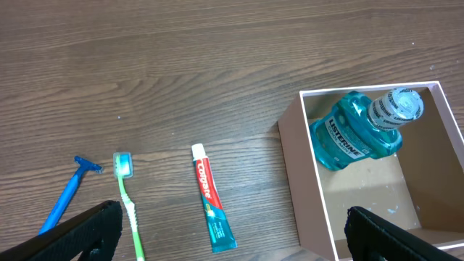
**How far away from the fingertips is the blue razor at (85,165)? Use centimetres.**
~30.3 cm

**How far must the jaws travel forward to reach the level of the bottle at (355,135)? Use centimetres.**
~14.9 cm

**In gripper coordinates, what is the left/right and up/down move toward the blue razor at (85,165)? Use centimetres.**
left: 20.2 cm / down: 11.2 cm

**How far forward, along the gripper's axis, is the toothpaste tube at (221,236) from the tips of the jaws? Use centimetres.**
~14.2 cm

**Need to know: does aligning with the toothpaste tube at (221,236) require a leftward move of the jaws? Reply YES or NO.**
YES

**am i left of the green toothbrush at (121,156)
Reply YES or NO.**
NO

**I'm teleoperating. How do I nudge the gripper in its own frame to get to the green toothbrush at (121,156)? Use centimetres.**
left: 15.4 cm / down: 10.3 cm / forward: 20.5 cm

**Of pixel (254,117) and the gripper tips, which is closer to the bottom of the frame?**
the gripper tips

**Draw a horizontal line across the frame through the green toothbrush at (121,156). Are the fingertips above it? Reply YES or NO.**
NO

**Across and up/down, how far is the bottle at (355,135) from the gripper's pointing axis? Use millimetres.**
right: 129 mm / down: 40 mm

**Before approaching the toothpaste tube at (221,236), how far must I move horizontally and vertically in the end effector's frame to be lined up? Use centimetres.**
left: 1.4 cm / down: 18.5 cm

